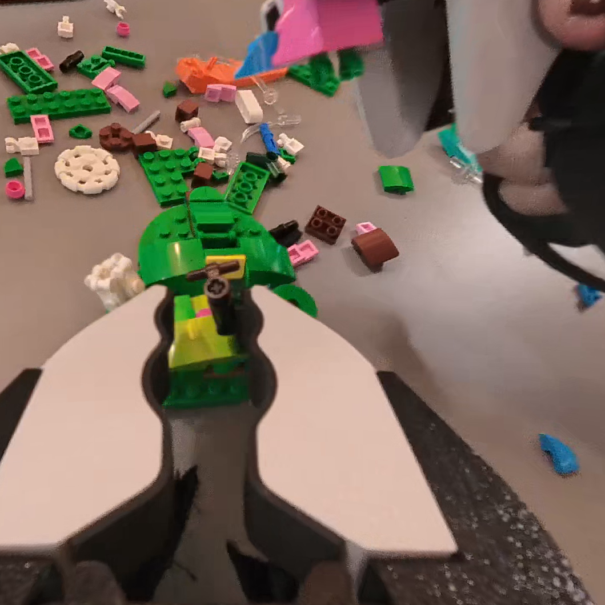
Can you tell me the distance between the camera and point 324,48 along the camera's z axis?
108 mm

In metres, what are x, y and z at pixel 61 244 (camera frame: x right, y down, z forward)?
(-0.101, -0.024, 0.174)

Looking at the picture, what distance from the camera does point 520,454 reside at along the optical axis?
201 mm

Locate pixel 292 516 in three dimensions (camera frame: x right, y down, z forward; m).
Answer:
(-0.003, 0.032, 0.067)

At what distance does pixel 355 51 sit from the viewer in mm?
119

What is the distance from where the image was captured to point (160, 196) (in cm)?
20.3

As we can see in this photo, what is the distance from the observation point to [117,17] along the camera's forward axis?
27.3 cm

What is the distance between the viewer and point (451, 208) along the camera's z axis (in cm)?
27.6

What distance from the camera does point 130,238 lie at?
18.9 centimetres

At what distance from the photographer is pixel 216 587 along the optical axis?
0.434 ft

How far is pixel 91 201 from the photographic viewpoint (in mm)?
192
